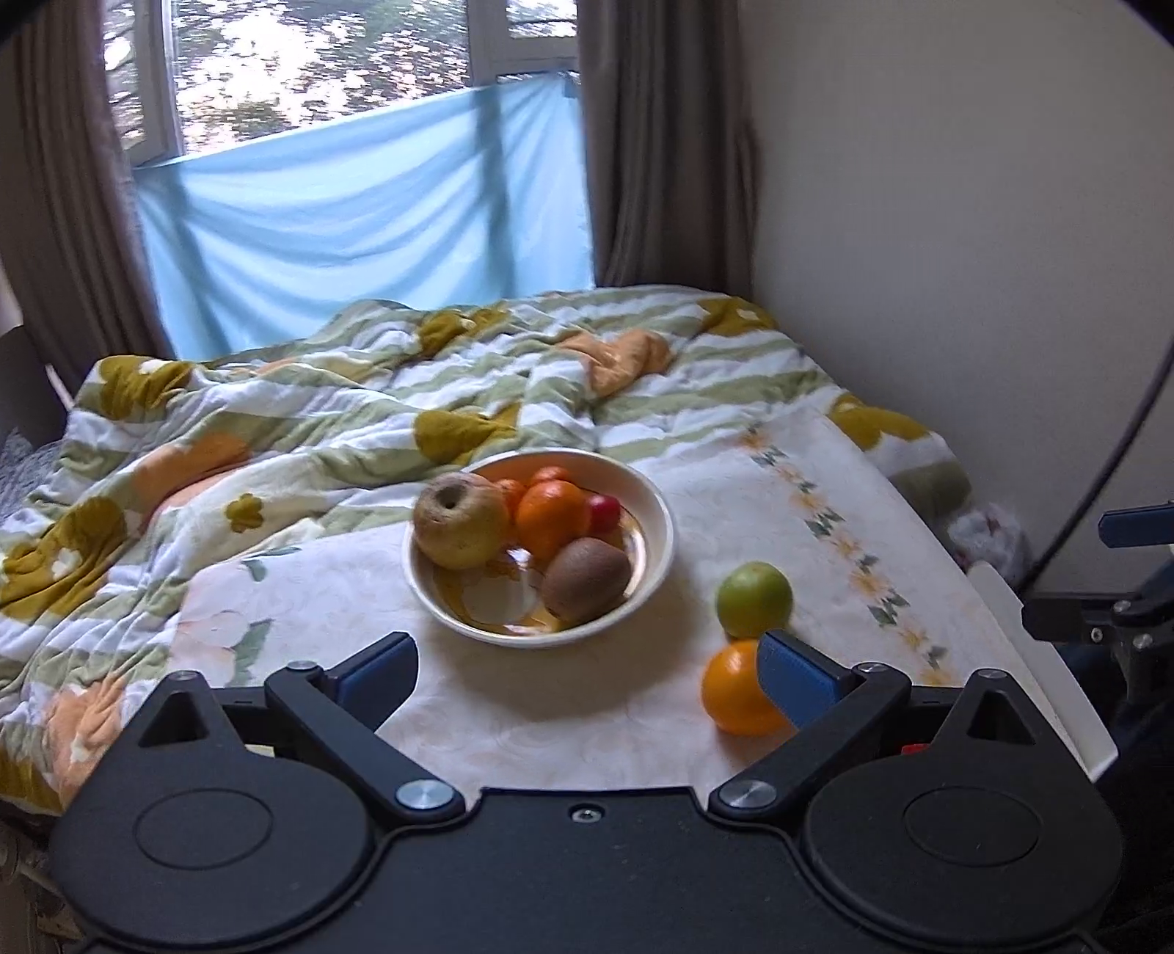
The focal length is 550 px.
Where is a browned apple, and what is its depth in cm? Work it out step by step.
Location: (459, 518)
Edge pixels: (454, 473), (467, 569)
Size in pixels = sqrt((467 - 454)^2 + (569 - 473)^2) = 97 px
Physical size ≈ 7.0 cm
Depth = focal length * physical size / size in pixels = 550 * 7.0 / 97 = 39.7 cm
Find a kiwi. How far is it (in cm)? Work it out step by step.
Location: (588, 577)
Edge pixels: (548, 609), (625, 551)
Size in pixels = sqrt((625 - 548)^2 + (609 - 551)^2) = 96 px
Physical size ≈ 6.2 cm
Depth = focal length * physical size / size in pixels = 550 * 6.2 / 96 = 35.5 cm
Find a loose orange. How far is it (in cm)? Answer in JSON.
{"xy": [734, 687], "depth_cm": 28.3}
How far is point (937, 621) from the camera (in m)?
0.34
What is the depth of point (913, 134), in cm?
66.8
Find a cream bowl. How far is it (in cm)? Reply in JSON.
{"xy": [654, 514], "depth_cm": 41.4}
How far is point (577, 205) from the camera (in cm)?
142.3
